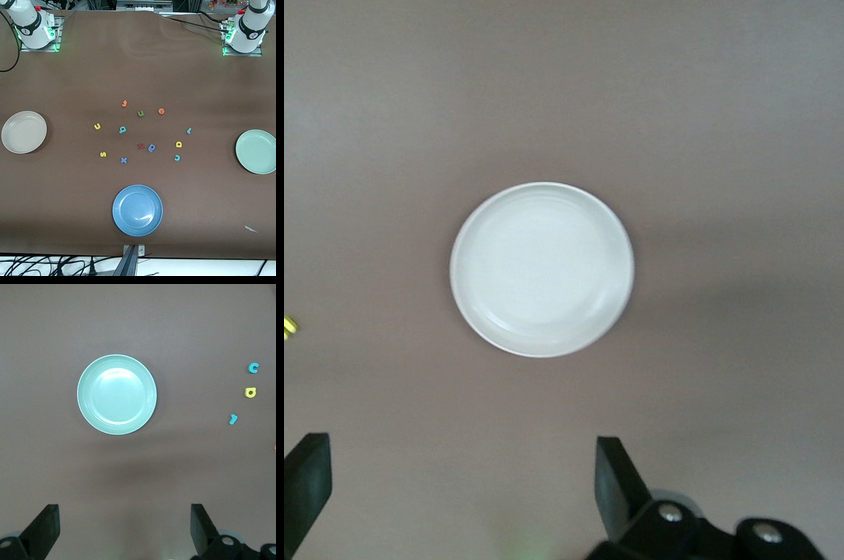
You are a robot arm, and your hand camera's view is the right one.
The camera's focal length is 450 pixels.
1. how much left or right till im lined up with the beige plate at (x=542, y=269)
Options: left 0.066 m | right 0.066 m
right 0.066 m
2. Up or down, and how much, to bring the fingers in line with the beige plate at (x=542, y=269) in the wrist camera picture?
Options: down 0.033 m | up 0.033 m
up 0.033 m
